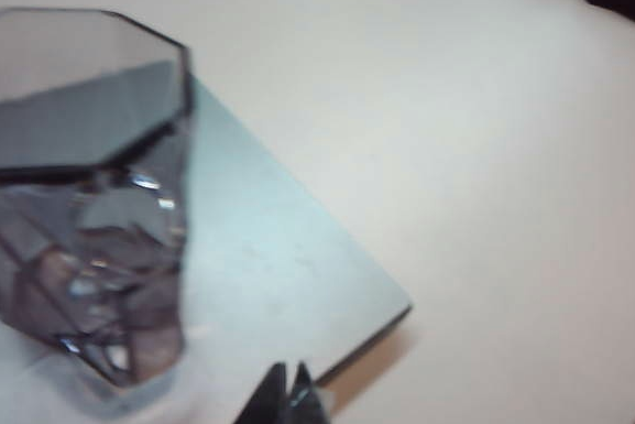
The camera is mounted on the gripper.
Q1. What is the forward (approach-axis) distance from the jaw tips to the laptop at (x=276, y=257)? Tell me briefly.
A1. 12.6 cm forward.

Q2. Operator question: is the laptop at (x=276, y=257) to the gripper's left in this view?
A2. Yes

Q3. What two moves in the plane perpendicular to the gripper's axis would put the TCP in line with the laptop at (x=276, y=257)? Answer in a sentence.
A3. Move the gripper 2.2 cm left and 6.8 cm down.

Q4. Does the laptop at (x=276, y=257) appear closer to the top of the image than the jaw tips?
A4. Yes.

